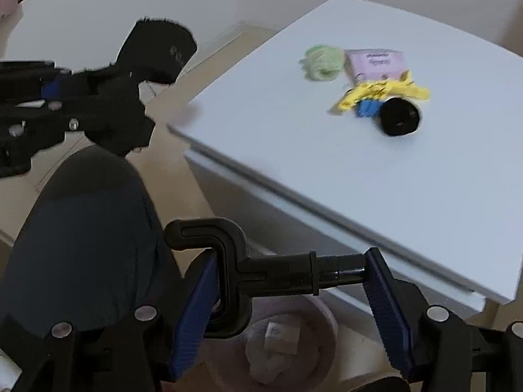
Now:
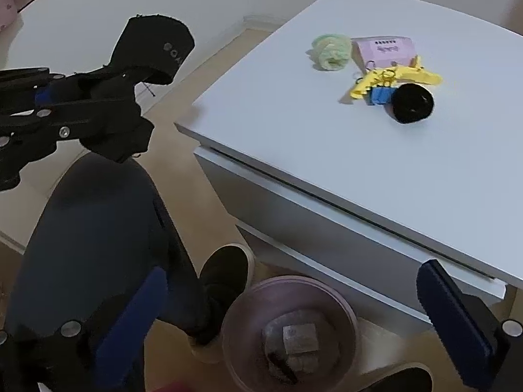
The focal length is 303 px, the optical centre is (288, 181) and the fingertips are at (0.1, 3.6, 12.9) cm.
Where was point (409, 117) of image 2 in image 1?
[395, 130]
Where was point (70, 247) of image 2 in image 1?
[60, 242]
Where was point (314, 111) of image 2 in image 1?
[303, 121]
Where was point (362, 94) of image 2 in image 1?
[351, 106]
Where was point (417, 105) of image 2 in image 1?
[404, 119]
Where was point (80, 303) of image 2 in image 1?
[67, 297]
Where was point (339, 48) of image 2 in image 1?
[331, 59]
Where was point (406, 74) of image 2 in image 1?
[395, 88]
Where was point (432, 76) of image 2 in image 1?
[421, 91]
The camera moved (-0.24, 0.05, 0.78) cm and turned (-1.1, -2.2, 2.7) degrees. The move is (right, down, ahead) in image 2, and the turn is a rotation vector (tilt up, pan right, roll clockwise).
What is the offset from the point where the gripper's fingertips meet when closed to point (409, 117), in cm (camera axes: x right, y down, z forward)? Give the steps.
In image 1: (395, 130)
Lens distortion: small
With the camera's turn undone = (395, 130) rotated by (1.1, 2.2, -2.7) degrees = (406, 118)
Shift in x = 406 - 409 = -3 px, too small to triangulate
Estimated depth ≈ 23.7 cm
Right of the camera ≈ 10.1 cm
Down from the camera ≈ -5.4 cm
Offset = (right, down, depth) - fingertips = (10.1, -5.4, 23.7) - (0.1, 3.6, 12.9) = (10.0, -9.0, 10.8) cm
Between the fingers? no
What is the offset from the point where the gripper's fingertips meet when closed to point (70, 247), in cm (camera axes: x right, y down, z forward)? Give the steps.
In image 1: (60, 242)
Lens distortion: too large to triangulate
Estimated depth ≈ 21.0 cm
Right of the camera ≈ -19.1 cm
Down from the camera ≈ 5.8 cm
Offset = (right, down, depth) - fingertips = (-19.1, 5.8, 21.0) - (0.1, 3.6, 12.9) = (-19.2, 2.2, 8.1) cm
Between the fingers? no
